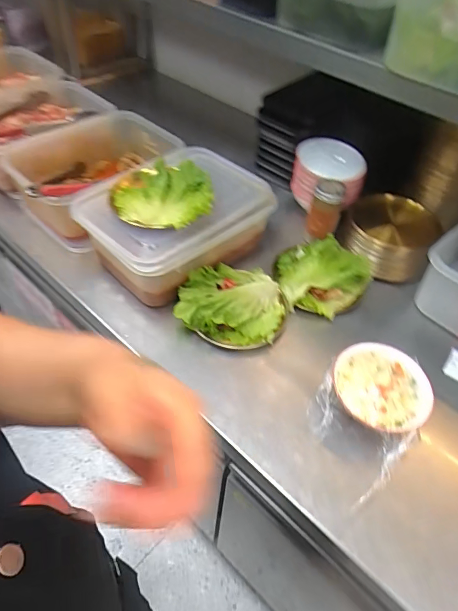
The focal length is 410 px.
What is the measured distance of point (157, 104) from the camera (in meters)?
1.253

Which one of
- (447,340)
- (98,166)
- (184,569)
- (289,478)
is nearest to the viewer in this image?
(289,478)

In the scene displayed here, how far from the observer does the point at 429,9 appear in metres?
0.485

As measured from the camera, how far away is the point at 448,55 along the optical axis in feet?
1.712

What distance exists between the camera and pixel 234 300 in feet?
2.128

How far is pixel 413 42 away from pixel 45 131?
2.242 ft

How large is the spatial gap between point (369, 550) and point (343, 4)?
0.725 meters

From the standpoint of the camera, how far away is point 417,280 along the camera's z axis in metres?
0.725

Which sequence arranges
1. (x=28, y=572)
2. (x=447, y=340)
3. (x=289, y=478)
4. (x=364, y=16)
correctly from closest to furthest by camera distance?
1. (x=28, y=572)
2. (x=289, y=478)
3. (x=364, y=16)
4. (x=447, y=340)

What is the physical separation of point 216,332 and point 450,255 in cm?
41.9

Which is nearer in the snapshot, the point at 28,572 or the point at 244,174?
the point at 28,572

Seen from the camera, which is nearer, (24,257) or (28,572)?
(28,572)

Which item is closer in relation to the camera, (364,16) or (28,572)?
(28,572)

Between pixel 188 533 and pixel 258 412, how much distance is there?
79.7cm

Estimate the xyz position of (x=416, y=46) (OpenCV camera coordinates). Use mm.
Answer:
(246, -340, 532)

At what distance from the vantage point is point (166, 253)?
60.6 centimetres

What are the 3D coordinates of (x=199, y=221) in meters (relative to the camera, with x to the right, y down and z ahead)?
(-0.049, -0.140, 0.671)

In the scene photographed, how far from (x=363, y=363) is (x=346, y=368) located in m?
0.025

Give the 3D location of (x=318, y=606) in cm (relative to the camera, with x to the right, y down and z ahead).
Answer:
(23.3, 78.1, 105.3)

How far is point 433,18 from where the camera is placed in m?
0.490

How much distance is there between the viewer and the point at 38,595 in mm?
184

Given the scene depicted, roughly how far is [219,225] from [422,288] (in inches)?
14.95

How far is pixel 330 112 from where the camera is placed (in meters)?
0.751
